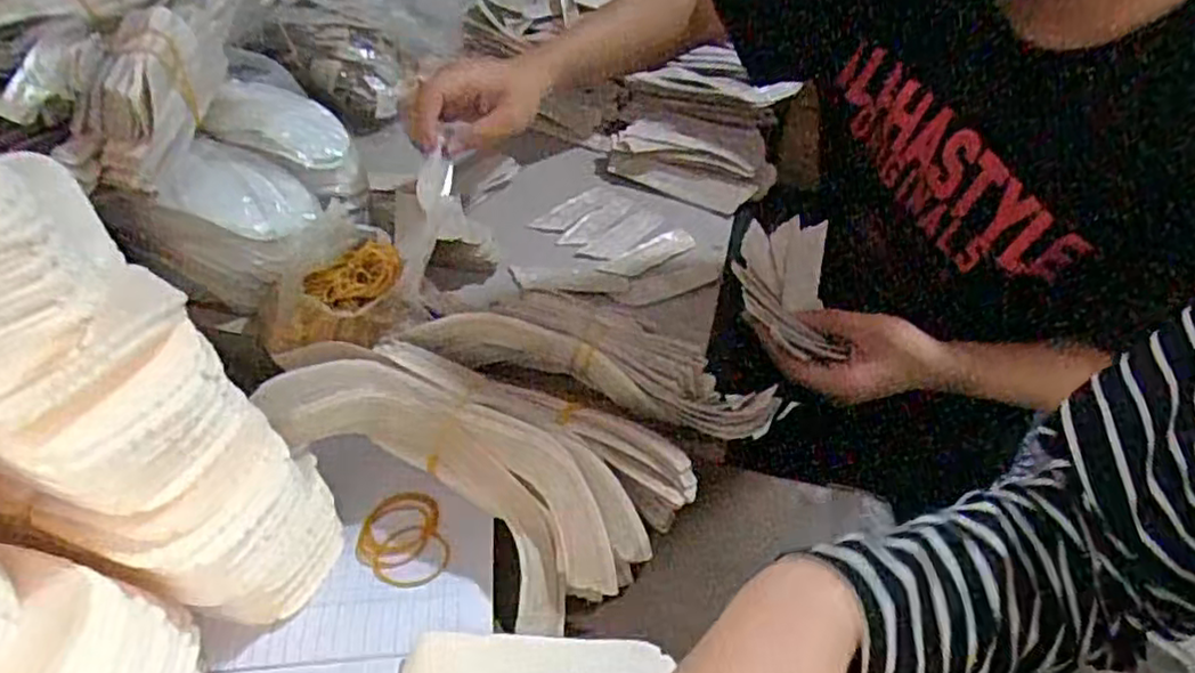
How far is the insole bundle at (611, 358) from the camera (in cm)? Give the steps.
Edges: (408, 326), (765, 430)
Physical span ≈ 25.9 cm
Apparent span = √((765 − 408)² + (430 − 326)²) = 372 px
Focal length ≈ 760 px
Depth = focal length × physical span ÷ apparent span = 760 × 25.9 ÷ 372 = 52.9 cm
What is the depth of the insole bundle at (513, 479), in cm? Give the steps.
Edges: (313, 344), (616, 594)
Physical span ≈ 23.1 cm
Apparent span = √((616 − 313)² + (594 − 344)²) = 393 px
Depth = focal length × physical span ÷ apparent span = 760 × 23.1 ÷ 393 = 44.7 cm
